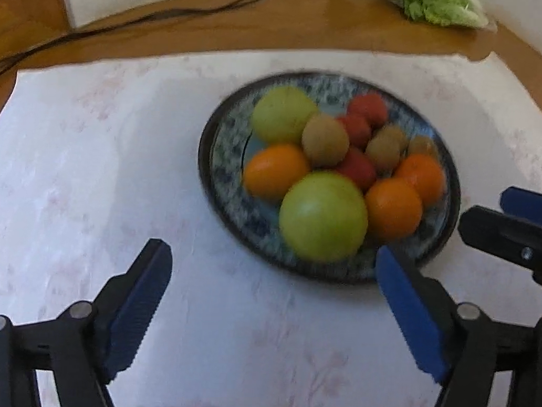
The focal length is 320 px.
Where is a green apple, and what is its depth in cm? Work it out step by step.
Position in the image: (322, 211)
Opposite edges: (323, 171), (323, 262)
Apparent span = 262 − 171 = 91 px
Actual span ≈ 4.3 cm
Distance = focal length × actual span ÷ apparent span = 320 × 4.3 ÷ 91 = 15.1 cm
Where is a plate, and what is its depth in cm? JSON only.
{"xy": [228, 142], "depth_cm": 20.6}
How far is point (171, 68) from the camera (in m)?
0.284
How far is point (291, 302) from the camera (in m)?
0.153
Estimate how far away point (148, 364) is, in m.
0.124
